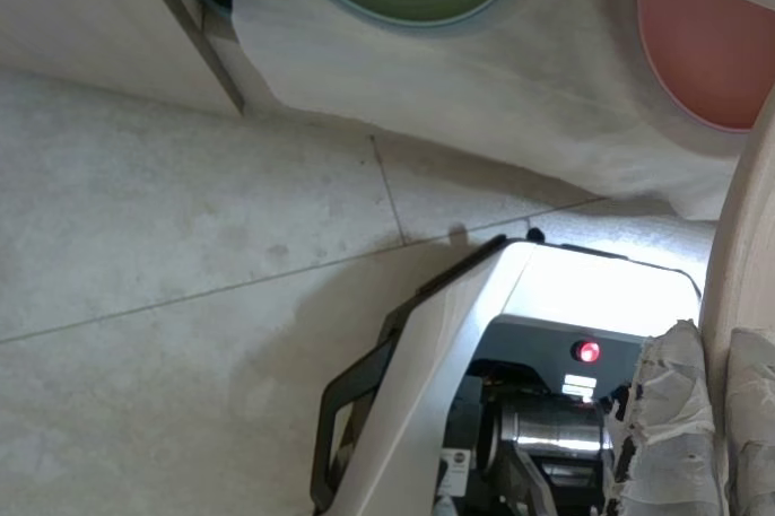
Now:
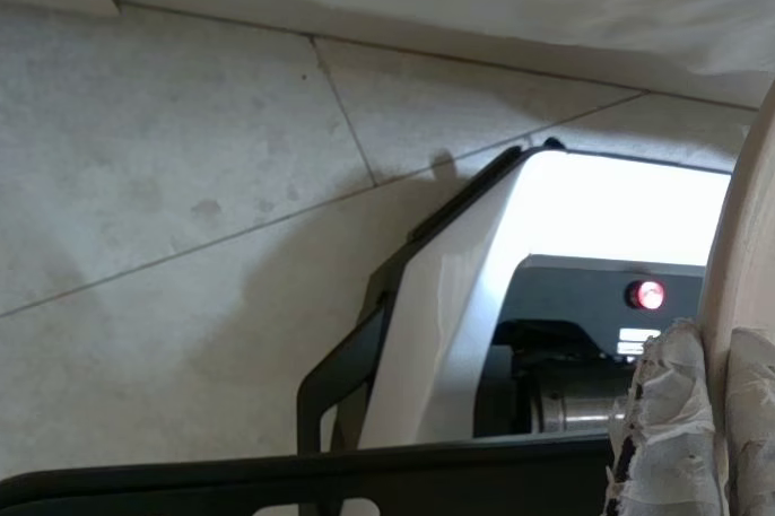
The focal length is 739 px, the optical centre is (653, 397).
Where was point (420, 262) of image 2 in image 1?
[421, 311]
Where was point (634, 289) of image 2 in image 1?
[578, 347]
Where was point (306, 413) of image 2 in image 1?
[327, 408]
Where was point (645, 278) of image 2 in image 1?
[588, 339]
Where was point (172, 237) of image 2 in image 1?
[250, 269]
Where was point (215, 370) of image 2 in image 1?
[266, 370]
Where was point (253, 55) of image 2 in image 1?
[328, 145]
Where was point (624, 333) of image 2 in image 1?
[568, 378]
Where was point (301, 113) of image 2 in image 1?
[356, 188]
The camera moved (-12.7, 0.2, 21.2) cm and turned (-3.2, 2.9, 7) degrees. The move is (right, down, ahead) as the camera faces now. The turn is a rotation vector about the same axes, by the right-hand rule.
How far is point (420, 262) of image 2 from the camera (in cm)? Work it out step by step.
In image 1: (421, 311)
Lens distortion: small
Corrected for the turn = (421, 311) rotated by (3.2, -2.9, -7) degrees = (366, 299)
Disparity in x = 366 - 420 = -54 px
Pixels from centre = 366 - 653 = -287 px
Depth = (focal length · move right - pixels from centre · move ahead) / disparity = (739 · (-12.7) - (-287) · 21.2) / (-54) = (-9385.3 - (-6084.4)) / (-54) = -3300.9 / (-54) = 61.1 cm
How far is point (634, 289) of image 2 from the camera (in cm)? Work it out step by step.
In image 1: (578, 347)
Lens distortion: small
Corrected for the turn = (578, 347) rotated by (3.2, -2.9, -7) degrees = (531, 317)
Disparity in x = 531 - 634 = -103 px
Pixels from centre = 531 - 653 = -122 px
Depth = (focal length · move right - pixels from centre · move ahead) / disparity = (739 · (-12.7) - (-122) · 21.2) / (-103) = (-9385.3 - (-2586.4)) / (-103) = -6798.9 / (-103) = 66.0 cm
